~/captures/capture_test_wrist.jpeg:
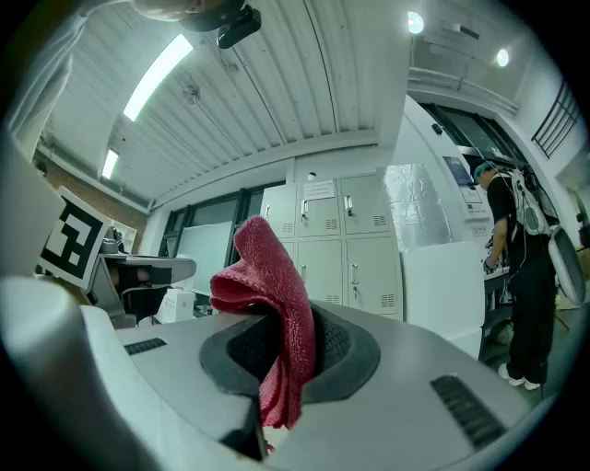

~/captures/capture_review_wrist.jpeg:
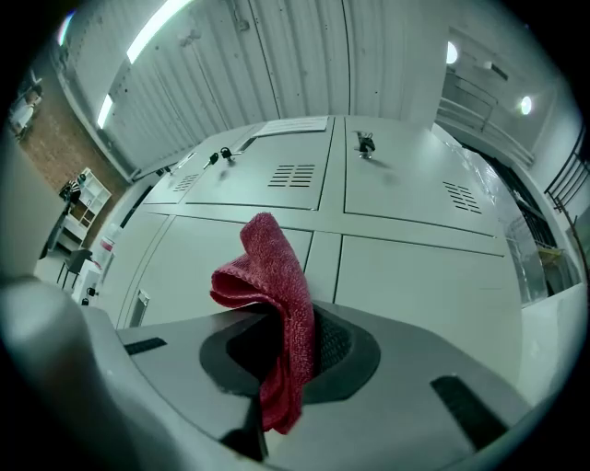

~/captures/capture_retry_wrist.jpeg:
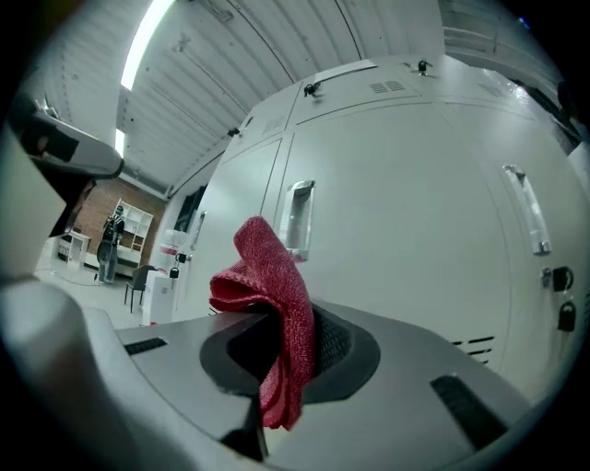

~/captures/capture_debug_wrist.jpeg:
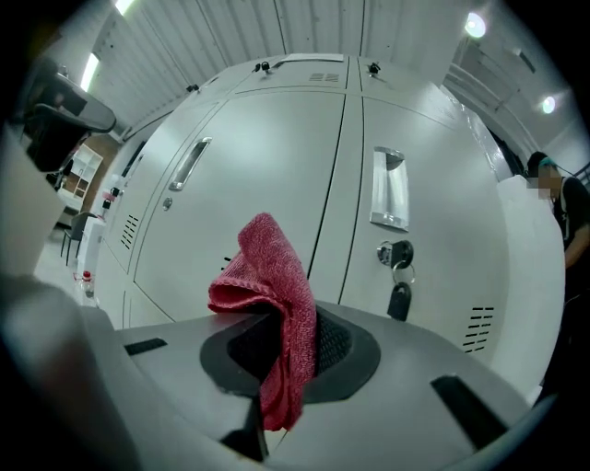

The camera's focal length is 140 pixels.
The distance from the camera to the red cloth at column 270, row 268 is 8.3 cm.
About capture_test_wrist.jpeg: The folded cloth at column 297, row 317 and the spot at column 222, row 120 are 220.0 cm apart.
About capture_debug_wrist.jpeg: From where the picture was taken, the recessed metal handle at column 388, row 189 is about 13.0 cm away.
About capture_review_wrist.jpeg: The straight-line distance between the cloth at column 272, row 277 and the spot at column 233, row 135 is 56.4 cm.
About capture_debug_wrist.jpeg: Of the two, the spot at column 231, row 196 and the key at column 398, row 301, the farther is the spot at column 231, row 196.
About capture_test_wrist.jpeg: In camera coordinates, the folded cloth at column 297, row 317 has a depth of 7.1 cm.
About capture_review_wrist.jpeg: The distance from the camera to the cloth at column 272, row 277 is 7.9 cm.
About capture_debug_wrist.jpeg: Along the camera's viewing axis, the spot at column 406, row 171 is 13.2 cm out.
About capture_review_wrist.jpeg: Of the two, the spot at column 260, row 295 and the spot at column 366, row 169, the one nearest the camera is the spot at column 260, row 295.
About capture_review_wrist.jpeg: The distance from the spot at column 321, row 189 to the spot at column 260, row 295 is 15.7 cm.
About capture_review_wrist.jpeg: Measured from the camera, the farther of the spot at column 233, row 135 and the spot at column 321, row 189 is the spot at column 233, row 135.
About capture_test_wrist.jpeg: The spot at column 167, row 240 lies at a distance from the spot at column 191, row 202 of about 128.2 cm.
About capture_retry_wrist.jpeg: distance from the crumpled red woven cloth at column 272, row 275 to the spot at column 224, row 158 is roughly 50.3 cm
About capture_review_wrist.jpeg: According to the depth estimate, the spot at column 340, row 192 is 17.7 cm from the camera.
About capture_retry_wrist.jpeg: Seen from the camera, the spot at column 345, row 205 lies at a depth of 14.6 cm.
